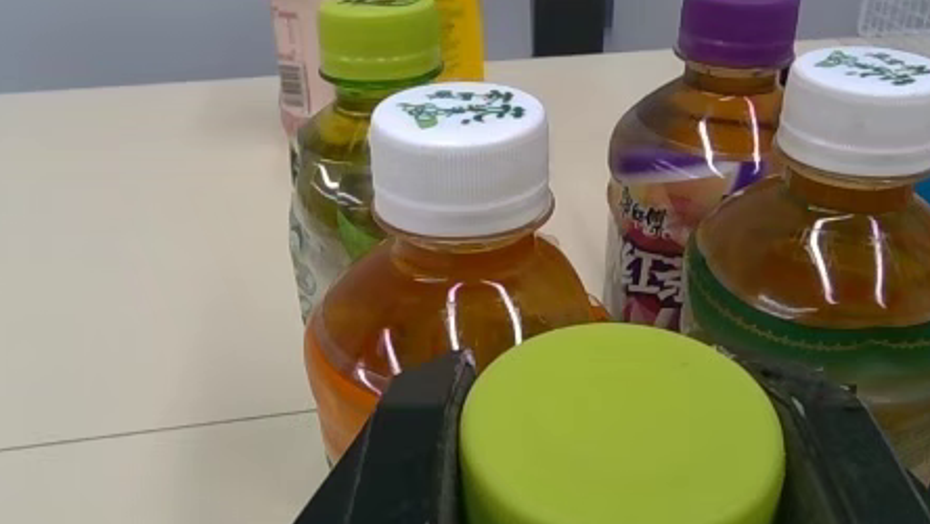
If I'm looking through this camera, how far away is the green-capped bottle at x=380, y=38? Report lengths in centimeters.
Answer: About 19.2 centimeters.
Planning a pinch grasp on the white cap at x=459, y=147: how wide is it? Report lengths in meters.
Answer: About 0.029 meters.
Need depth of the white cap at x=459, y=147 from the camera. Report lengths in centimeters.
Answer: About 12.7 centimeters.
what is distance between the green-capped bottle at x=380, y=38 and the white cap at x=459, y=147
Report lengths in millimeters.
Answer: About 79 millimeters.
